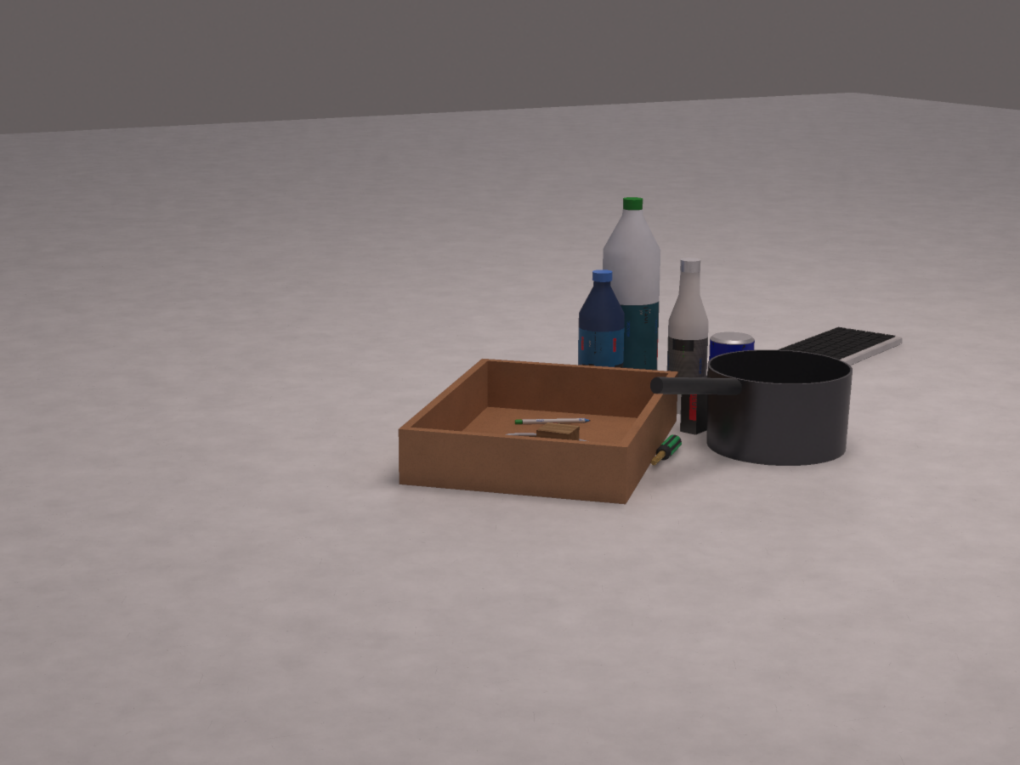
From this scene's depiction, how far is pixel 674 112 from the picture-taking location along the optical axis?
23.747 ft

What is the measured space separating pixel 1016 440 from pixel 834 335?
0.615 m

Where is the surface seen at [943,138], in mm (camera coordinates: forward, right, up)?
(6284, 1648, 928)

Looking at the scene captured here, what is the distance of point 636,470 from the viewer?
7.014 ft

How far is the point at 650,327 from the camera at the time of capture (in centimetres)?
252.6

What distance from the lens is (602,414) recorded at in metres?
2.469

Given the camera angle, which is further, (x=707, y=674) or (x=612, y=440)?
(x=612, y=440)

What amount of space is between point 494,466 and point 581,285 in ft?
4.555

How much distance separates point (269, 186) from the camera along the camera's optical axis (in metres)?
4.884

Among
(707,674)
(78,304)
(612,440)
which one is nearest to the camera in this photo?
(707,674)

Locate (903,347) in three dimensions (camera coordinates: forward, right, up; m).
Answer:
(2.924, 0.696, 0.062)

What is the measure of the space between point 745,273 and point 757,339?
643 mm

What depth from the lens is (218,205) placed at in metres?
4.518

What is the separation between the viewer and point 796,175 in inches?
204.49

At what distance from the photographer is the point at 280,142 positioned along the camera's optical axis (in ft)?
19.756

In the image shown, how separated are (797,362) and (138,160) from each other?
357.3 cm

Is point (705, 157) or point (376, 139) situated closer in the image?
point (705, 157)
